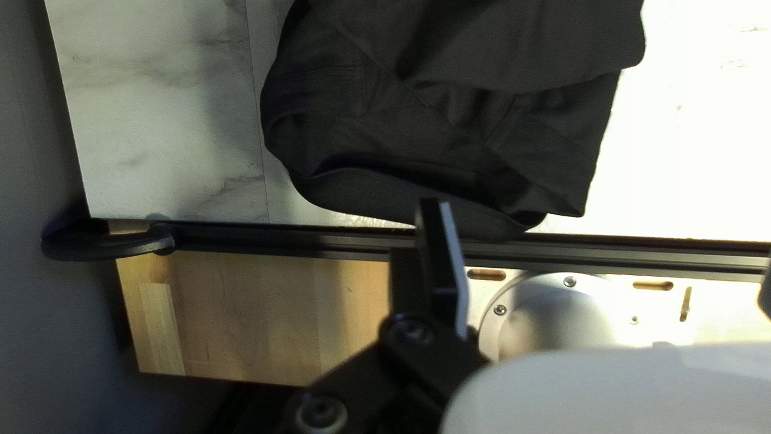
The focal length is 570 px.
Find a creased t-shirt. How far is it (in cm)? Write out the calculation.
Position in the image: (462, 35)
Opposite edges: (265, 82), (616, 82)
Apparent span = 616 - 265 = 351 px
Real span ≈ 21.4 cm
Distance from the camera = focal length * real span / apparent span = 570 * 21.4 / 351 = 34.8 cm
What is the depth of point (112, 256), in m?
0.439
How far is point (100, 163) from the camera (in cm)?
45.8
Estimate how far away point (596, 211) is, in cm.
40.0
